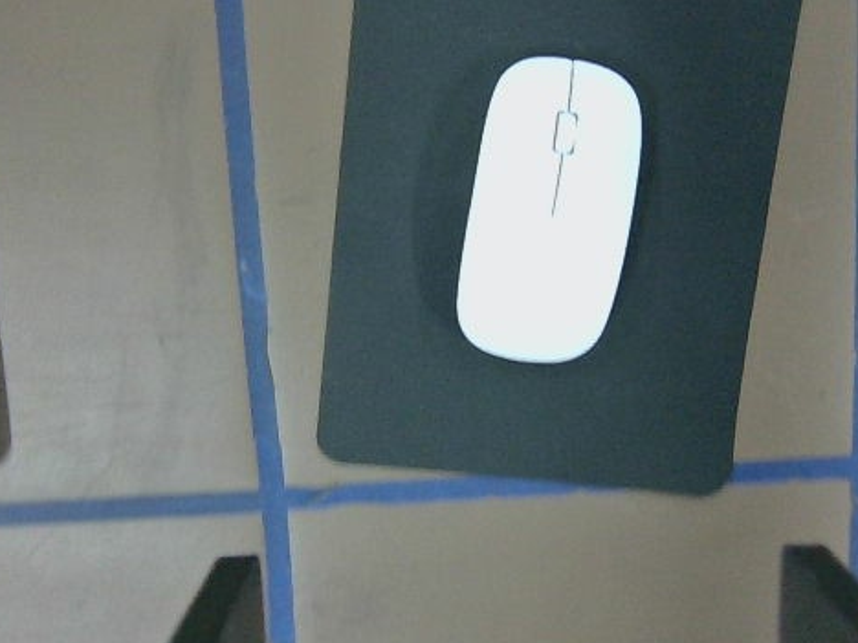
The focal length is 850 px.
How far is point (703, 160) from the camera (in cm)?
32.5
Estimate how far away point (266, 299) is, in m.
0.328
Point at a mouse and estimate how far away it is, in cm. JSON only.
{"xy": [554, 235], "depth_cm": 30.8}
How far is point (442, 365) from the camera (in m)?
0.333
